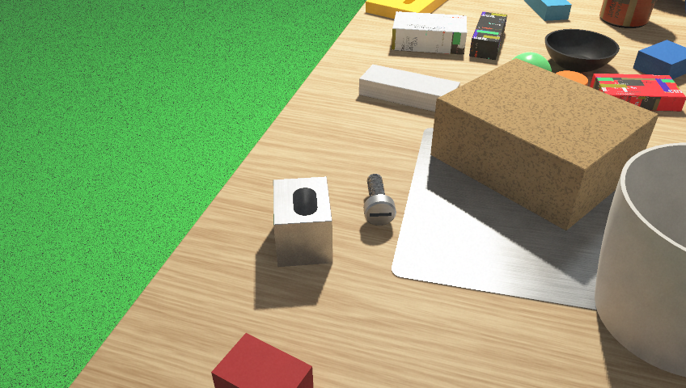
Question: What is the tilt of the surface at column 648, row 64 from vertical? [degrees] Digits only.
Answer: 0

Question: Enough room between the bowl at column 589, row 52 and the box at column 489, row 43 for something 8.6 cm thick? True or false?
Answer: false

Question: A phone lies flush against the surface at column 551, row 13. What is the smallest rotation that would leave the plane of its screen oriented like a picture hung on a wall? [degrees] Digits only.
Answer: 0

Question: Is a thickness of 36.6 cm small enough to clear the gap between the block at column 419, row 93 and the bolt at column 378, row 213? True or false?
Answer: false

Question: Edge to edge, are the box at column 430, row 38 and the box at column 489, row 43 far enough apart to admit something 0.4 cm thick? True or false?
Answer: true

